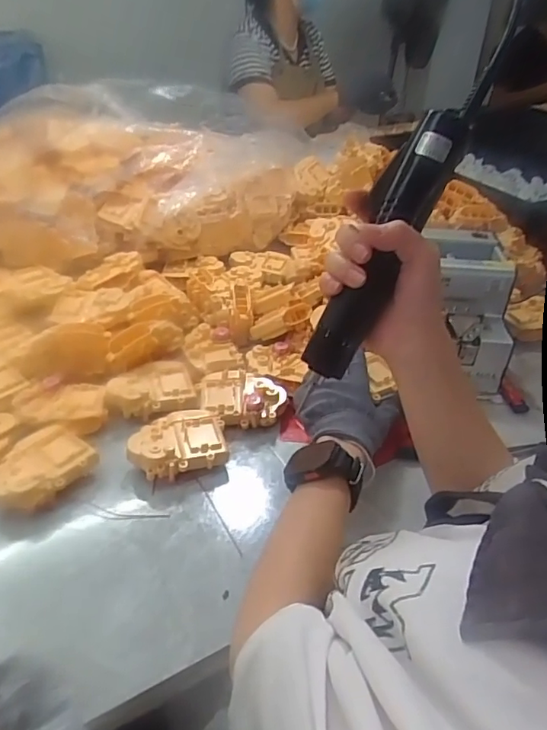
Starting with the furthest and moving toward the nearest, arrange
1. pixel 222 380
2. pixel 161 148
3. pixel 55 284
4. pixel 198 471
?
pixel 161 148 → pixel 55 284 → pixel 222 380 → pixel 198 471

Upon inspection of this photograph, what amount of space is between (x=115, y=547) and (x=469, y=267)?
505 millimetres

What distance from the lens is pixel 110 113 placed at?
898 millimetres

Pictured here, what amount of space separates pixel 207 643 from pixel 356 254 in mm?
317

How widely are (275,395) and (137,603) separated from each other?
0.260 metres

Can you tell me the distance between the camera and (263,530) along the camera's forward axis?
0.517 meters

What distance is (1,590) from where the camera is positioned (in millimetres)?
443

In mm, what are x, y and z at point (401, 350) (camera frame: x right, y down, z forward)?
(93, -10, 393)

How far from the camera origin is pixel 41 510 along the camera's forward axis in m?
0.500

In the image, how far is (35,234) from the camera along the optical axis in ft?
2.696

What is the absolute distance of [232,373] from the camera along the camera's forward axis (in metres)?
0.649

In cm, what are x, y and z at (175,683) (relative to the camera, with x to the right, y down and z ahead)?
(-7.4, 24.0, 41.1)

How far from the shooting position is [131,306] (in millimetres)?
679

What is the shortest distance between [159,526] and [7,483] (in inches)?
5.69

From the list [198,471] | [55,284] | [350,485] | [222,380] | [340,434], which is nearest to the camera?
[350,485]

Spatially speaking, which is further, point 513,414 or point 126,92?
point 126,92

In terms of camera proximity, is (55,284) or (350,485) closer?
(350,485)

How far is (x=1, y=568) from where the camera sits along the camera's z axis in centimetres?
45.8

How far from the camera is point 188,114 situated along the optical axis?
36.34 inches

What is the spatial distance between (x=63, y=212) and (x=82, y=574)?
0.568 m

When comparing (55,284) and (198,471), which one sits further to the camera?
(55,284)

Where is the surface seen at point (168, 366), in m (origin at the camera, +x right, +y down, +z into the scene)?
(-0.128, 0.001, 0.667)

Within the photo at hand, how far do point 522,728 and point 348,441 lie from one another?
1.091 ft
